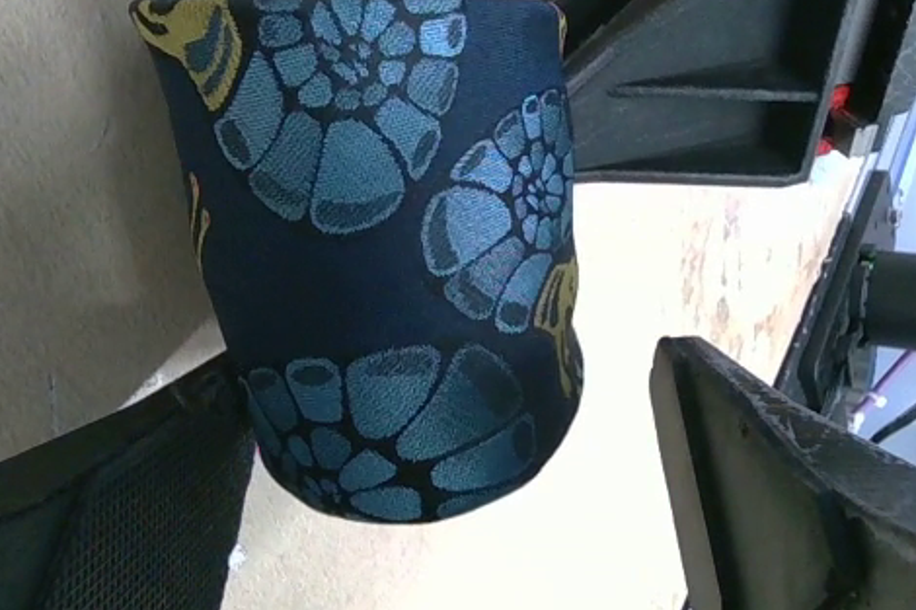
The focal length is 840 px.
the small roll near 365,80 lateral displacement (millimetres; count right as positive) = -11
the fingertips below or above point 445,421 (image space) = above
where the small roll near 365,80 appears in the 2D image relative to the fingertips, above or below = above
